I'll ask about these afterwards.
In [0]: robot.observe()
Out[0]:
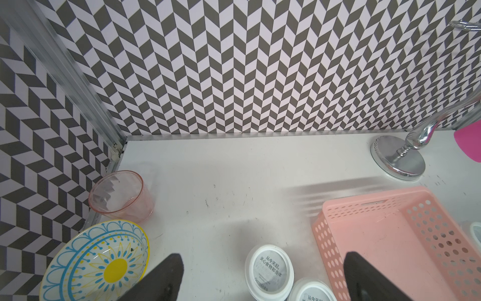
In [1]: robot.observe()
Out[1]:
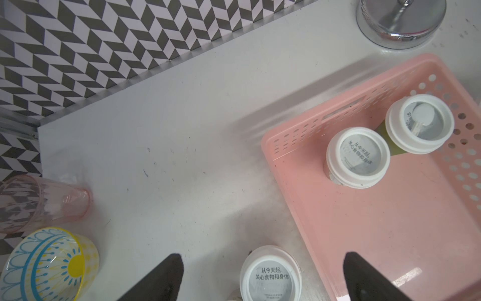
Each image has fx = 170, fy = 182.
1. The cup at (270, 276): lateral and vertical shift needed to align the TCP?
Right 0.9 inches, then down 4.4 inches.
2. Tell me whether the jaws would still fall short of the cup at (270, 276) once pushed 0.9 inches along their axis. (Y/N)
Y.
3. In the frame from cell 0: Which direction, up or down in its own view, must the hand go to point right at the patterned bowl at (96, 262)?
Down.
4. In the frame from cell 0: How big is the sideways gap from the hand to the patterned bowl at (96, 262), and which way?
Left 9.7 inches.
